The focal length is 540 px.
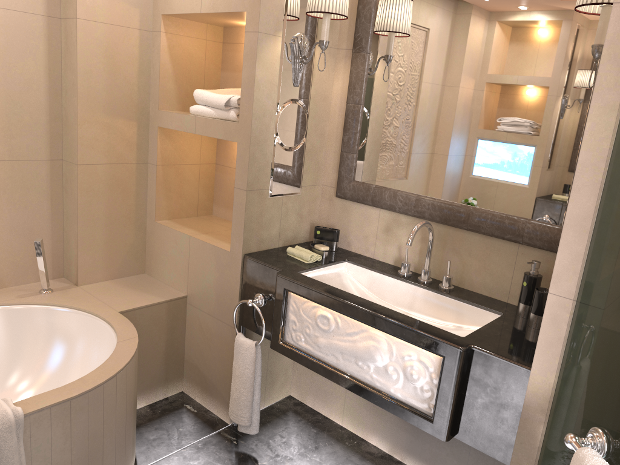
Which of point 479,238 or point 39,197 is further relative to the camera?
point 39,197

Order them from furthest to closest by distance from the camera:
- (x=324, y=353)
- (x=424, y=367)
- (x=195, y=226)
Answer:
(x=195, y=226)
(x=324, y=353)
(x=424, y=367)

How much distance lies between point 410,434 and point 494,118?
1388mm

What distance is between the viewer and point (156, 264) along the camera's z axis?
111 inches

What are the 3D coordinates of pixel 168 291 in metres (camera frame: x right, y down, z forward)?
(-0.71, 0.30, 2.69)

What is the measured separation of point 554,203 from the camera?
6.28ft

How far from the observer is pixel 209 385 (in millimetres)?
2630

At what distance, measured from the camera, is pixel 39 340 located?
2399mm

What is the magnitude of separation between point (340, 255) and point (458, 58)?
0.98 m

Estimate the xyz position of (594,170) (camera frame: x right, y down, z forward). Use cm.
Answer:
(61, -13, 116)

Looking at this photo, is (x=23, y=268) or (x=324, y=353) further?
(x=23, y=268)

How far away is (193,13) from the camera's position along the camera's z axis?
238cm

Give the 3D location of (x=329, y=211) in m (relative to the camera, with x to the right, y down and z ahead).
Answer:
(0.09, -0.11, 2.64)

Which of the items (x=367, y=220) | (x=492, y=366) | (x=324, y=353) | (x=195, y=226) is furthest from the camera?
(x=195, y=226)

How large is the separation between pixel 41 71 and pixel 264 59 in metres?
1.05

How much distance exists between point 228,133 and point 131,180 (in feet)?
2.29

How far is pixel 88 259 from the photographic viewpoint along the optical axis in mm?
2641

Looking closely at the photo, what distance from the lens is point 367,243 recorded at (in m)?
2.51

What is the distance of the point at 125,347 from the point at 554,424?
6.53ft

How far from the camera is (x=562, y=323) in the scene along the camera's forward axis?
124 centimetres

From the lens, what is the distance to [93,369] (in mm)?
2296

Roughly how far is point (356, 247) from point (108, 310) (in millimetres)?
1165

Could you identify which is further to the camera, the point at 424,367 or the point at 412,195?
the point at 412,195
